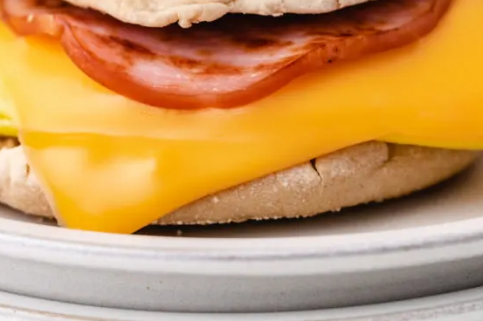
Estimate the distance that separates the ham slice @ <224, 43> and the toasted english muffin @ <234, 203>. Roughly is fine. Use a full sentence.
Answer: The real-world distance between the ham slice @ <224, 43> and the toasted english muffin @ <234, 203> is approximately 3 centimeters.
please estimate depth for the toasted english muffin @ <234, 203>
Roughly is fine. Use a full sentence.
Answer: The toasted english muffin @ <234, 203> is at a depth of 30 centimeters.
